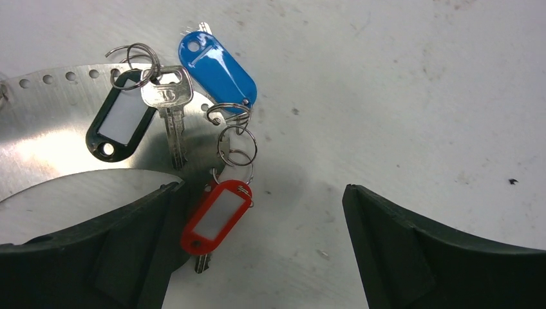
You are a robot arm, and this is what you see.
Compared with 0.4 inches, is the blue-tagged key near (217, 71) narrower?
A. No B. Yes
A
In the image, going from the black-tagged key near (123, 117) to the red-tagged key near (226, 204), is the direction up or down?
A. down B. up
A
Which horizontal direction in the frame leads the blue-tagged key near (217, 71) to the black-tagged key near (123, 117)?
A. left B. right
A
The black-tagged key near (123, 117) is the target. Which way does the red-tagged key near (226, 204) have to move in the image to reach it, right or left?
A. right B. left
B
